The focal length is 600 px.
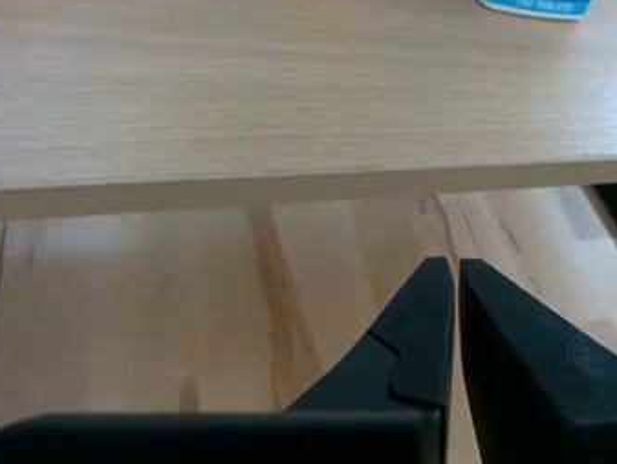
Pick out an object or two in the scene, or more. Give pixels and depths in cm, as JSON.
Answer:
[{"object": "pale wooden shelf", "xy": [286, 81], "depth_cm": 18.6}]

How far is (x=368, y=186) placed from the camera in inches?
6.61

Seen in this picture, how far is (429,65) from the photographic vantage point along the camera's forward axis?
200 millimetres

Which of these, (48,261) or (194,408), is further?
(48,261)

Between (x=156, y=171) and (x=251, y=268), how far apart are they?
0.16 metres

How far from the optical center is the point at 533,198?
0.37 meters

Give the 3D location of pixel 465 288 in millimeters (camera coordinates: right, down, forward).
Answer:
(24, 9, 90)

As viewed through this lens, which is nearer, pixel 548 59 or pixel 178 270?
pixel 548 59

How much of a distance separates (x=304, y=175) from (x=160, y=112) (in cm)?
4.4

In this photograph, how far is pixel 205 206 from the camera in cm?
16.3

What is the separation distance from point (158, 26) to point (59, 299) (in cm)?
15.3

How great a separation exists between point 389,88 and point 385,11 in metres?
0.05

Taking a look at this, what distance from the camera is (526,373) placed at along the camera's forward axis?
0.212 ft

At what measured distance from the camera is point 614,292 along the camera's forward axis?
0.33 m

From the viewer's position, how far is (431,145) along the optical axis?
0.17 metres

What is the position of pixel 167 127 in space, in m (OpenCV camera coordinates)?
(-0.037, -0.028, 0.168)

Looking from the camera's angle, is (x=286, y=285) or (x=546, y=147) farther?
(x=286, y=285)

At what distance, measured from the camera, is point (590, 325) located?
0.31 meters
